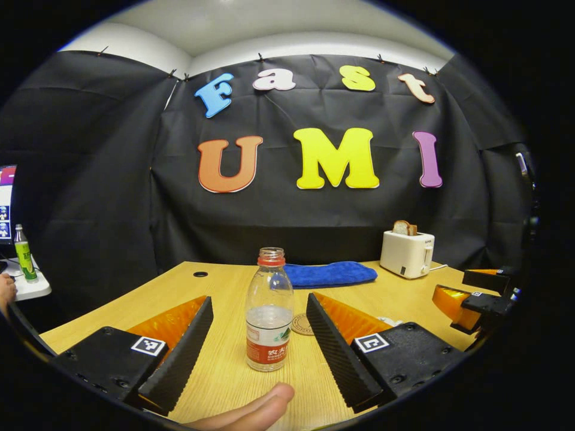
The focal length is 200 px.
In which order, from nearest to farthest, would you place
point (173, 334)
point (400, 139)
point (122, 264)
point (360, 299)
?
point (173, 334), point (360, 299), point (122, 264), point (400, 139)

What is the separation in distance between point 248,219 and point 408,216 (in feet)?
2.21

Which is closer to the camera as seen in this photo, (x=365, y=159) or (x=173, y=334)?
(x=173, y=334)

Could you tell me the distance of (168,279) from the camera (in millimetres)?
473

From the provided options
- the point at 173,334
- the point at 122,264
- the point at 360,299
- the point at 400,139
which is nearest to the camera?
the point at 173,334

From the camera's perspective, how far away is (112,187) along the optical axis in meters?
0.49

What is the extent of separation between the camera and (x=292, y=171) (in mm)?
721

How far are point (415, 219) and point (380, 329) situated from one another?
796 millimetres

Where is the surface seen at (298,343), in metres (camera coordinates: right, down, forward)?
(0.028, 0.246, 0.253)

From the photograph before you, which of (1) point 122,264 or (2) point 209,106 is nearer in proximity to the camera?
(1) point 122,264

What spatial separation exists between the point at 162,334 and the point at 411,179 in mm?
903

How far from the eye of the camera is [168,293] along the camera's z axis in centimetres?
38.2

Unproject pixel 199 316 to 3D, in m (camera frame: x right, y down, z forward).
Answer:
(-0.057, 0.078, 0.101)

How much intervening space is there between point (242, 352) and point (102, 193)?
752 millimetres

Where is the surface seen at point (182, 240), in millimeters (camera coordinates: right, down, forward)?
(-448, 123, 722)

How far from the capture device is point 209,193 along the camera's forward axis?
713 mm

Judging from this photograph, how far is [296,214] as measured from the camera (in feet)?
2.30

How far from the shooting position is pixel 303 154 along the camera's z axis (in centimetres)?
71.5

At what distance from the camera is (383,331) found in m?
0.07

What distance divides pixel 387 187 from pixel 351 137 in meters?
0.27

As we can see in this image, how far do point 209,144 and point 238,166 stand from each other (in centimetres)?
19.4

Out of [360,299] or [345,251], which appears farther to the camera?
[345,251]

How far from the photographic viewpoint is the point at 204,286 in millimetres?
463
